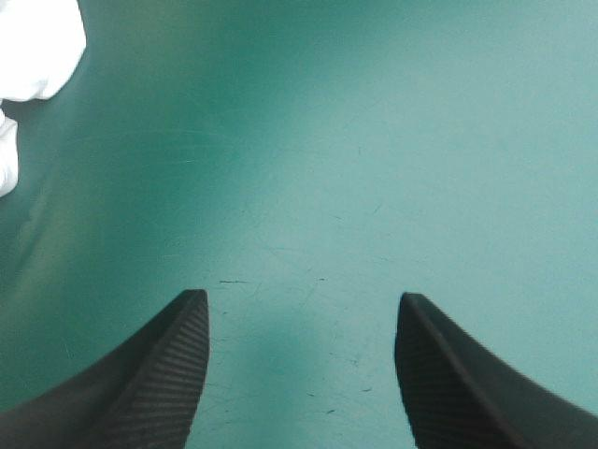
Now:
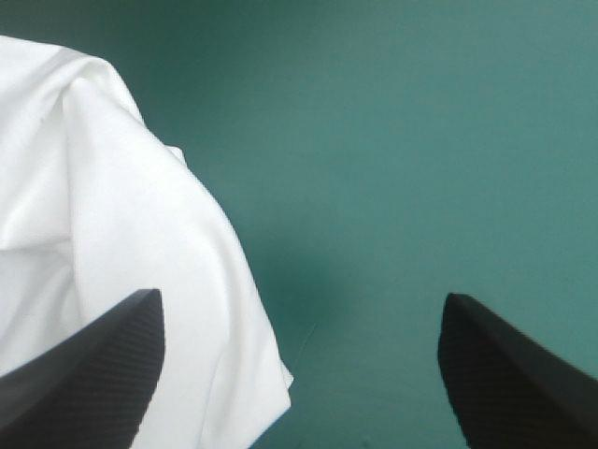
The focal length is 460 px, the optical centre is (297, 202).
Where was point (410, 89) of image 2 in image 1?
[475, 19]
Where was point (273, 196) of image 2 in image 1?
[385, 64]
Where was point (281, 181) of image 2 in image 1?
[391, 57]
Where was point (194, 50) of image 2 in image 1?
out of view
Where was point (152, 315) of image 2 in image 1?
on the gripper
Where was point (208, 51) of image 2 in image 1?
out of view
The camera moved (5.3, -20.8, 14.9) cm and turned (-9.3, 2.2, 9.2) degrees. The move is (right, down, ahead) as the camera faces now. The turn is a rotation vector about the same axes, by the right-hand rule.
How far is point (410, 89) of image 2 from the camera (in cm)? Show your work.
Same point in image 1: (475, 19)
Lens distortion: small
With the camera's turn undone = (475, 19) rotated by (9.3, -2.2, -9.2) degrees = (430, -99)
Parallax in y = -99 - 89 = -188 px
Pixels from centre = -99 - 202 = -301 px
Depth = (focal length * move down - pixels from centre * move ahead) / parallax = (460 * (-20.8) - (-301) * 14.9) / (-188) = (-9568 - (-4484.9)) / (-188) = -5083.1 / (-188) = 27.0 cm
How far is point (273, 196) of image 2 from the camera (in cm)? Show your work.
Same point in image 1: (385, 64)
Lens distortion: small
With the camera's turn undone = (385, 64) rotated by (9.3, -2.2, -9.2) degrees = (341, -33)
Parallax in y = -33 - 196 = -229 px
Pixels from centre = -33 - 202 = -235 px
Depth = (focal length * move down - pixels from centre * move ahead) / parallax = (460 * (-20.8) - (-235) * 14.9) / (-229) = (-9568 - (-3501.5)) / (-229) = -6066.5 / (-229) = 26.5 cm
